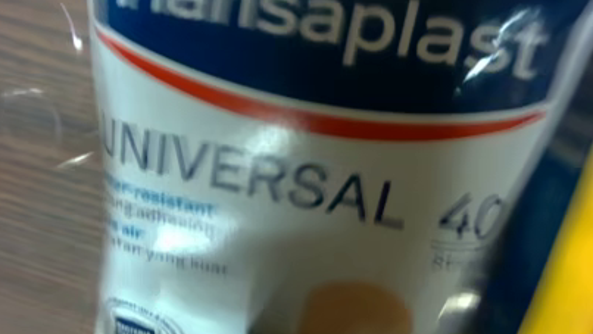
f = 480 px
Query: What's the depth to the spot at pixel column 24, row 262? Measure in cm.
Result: Depth: 15.7cm.
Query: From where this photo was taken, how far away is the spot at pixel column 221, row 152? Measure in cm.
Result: Depth: 8.3cm.
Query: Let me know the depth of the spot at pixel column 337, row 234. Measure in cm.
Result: The camera is 8.8cm from the spot at pixel column 337, row 234.
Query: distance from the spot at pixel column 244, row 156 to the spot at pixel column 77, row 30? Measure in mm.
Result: I get 78mm.
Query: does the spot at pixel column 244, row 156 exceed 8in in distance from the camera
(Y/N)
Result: N
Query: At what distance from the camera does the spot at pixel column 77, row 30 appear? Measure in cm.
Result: The camera is 13.0cm from the spot at pixel column 77, row 30.
